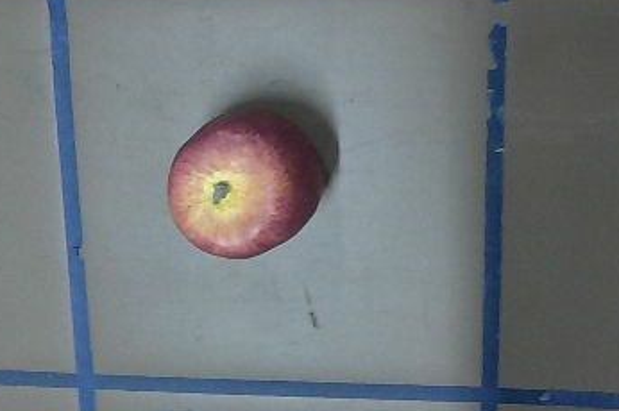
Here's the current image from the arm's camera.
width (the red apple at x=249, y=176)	8.0cm.
